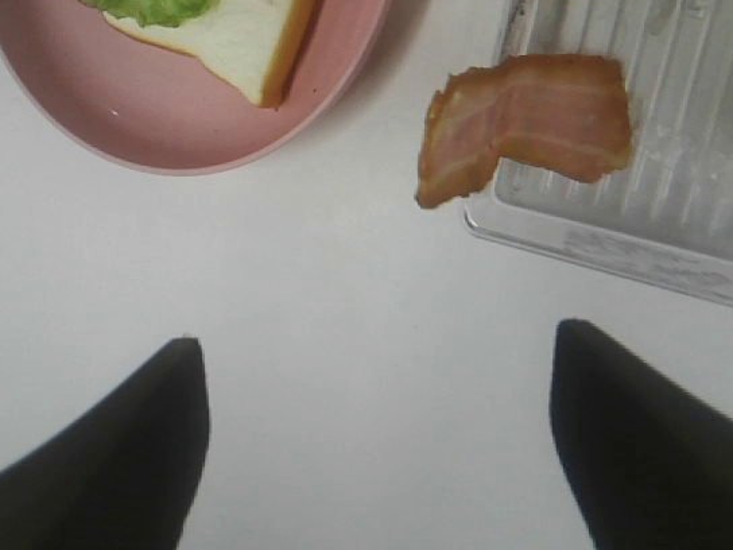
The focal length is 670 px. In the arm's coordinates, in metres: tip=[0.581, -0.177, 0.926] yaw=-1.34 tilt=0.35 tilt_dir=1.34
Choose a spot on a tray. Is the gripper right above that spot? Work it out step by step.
Tray: at (691, 4)
Going straight down, the gripper lands at: (490, 191)
Gap right in the picture ≈ 0.072 m
Gap up in the picture ≈ 0.076 m
Picture right, in the arm's axes = (cos(yaw), sin(yaw)) = (cos(-1.34), sin(-1.34)) = (0.229, -0.973)
Picture up, in the arm's axes = (-sin(yaw), cos(yaw)) = (0.973, 0.229)
Move = gap right × picture right + gap up × picture up = 0.072 × (0.229, -0.973) + 0.076 × (0.973, 0.229) = (0.090, -0.053) m
Target = tip + move = (0.581, -0.177) + (0.090, -0.053) = (0.671, -0.230) m
Distance to move = √(0.090² + (-0.053)²) = 0.104 m
Lined up (within 0.02 m)? 0.104 ≥ 0.02, so no
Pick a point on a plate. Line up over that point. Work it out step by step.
Plate: at (143, 104)
Going straight down, the gripper lands at: (490, 191)
Gap right in the picture ≈ -0.167 m
Gap up in the picture ≈ 0.031 m
Picture right, in the arm's axes = (cos(yaw), sin(yaw)) = (cos(-1.34), sin(-1.34)) = (0.229, -0.973)
Picture up, in the arm's axes = (-sin(yaw), cos(yaw)) = (0.973, 0.229)
Move = gap right × picture right + gap up × picture up = -0.167 × (0.229, -0.973) + 0.031 × (0.973, 0.229) = (-0.008, 0.170) m
Target = tip + move = (0.581, -0.177) + (-0.008, 0.170) = (0.573, -0.007) m
Distance to move = √((-0.008)² + 0.170²) = 0.170 m
Lined up before moving (within 0.02 m)? 0.170 ≥ 0.02, so no
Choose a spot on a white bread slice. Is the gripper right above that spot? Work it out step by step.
White bread slice: at (248, 38)
Going straight down, the gripper lands at: (490, 191)
Gap right in the picture ≈ -0.103 m
Gap up in the picture ≈ 0.062 m
Picture right, in the arm's axes = (cos(yaw), sin(yaw)) = (cos(-1.34), sin(-1.34)) = (0.229, -0.973)
Picture up, in the arm's axes = (-sin(yaw), cos(yaw)) = (0.973, 0.229)
Move = gap right × picture right + gap up × picture up = -0.103 × (0.229, -0.973) + 0.062 × (0.973, 0.229) = (0.037, 0.114) m
Target = tip + move = (0.581, -0.177) + (0.037, 0.114) = (0.618, -0.063) m
Distance to move = √(0.037² + 0.114²) = 0.120 m
Lined up (within 0.02 m)? 0.120 ≥ 0.02, so no
